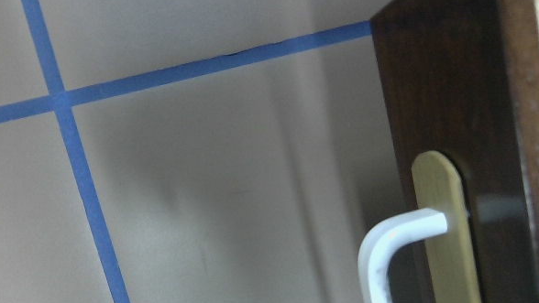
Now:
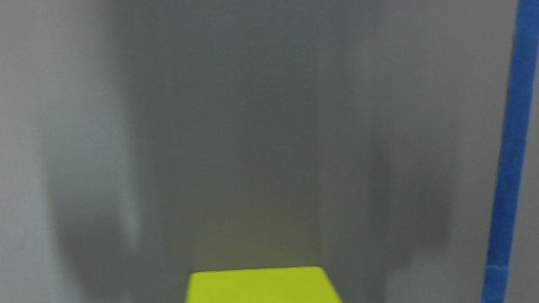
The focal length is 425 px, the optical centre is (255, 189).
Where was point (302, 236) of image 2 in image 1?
out of view
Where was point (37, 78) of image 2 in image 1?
out of view
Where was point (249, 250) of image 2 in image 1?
out of view
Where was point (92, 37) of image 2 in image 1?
out of view
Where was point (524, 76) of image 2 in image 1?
[113, 261]
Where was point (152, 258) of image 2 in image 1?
out of view
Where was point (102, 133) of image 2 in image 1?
out of view
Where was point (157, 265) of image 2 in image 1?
out of view
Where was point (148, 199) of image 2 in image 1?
out of view
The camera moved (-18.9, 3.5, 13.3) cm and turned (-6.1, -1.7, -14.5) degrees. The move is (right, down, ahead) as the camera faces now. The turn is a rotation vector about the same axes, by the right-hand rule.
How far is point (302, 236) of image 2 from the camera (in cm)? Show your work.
In image 1: out of view, so can't triangulate
Estimated depth ≈ 16.1 cm
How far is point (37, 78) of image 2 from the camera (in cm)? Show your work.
In image 1: out of view, so can't triangulate
Estimated depth ≈ 14.2 cm
